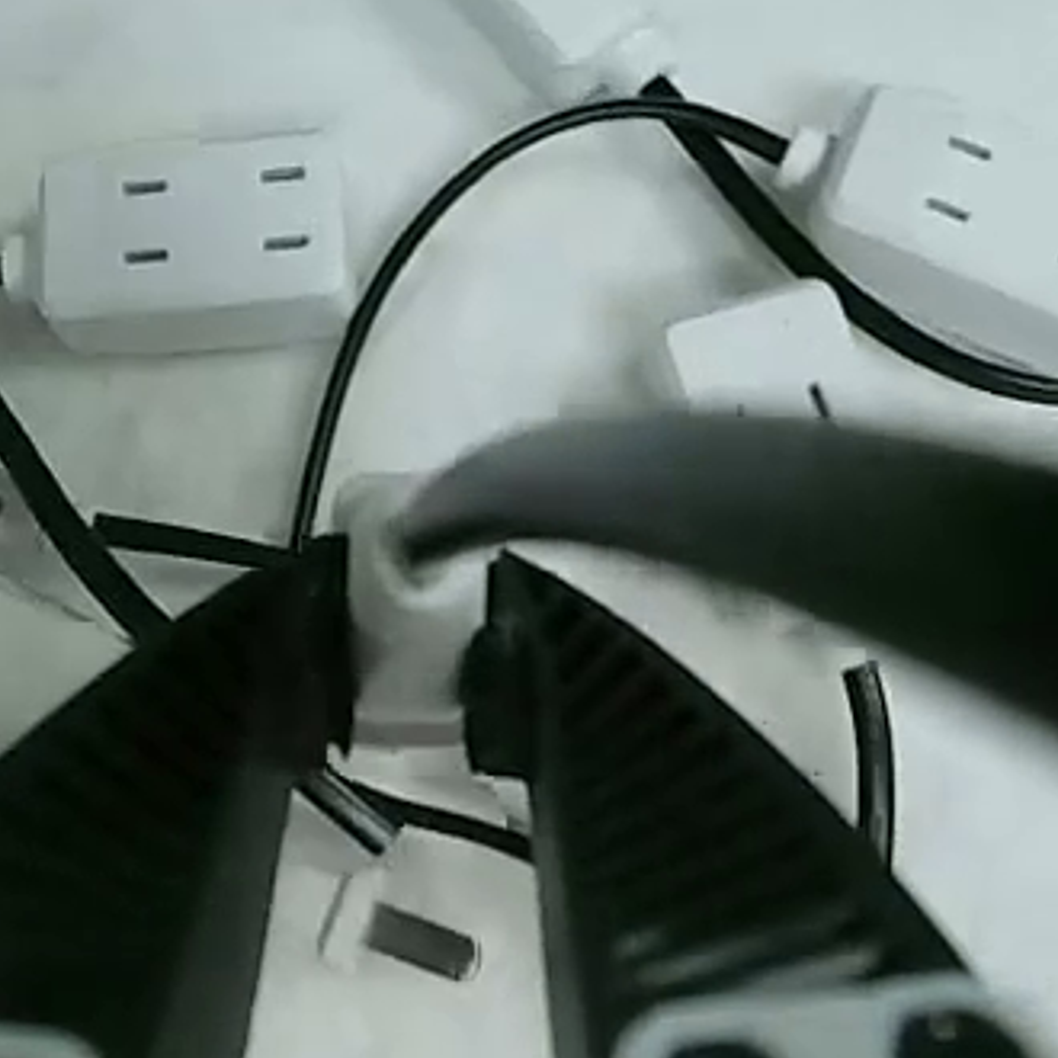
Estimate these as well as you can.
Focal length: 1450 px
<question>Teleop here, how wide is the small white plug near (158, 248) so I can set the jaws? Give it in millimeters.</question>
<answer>34 mm wide.</answer>
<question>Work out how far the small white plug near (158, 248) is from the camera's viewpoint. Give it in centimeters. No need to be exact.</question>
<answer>About 24 cm.</answer>
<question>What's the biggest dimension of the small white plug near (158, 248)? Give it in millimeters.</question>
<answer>My estimate is 57 mm.</answer>
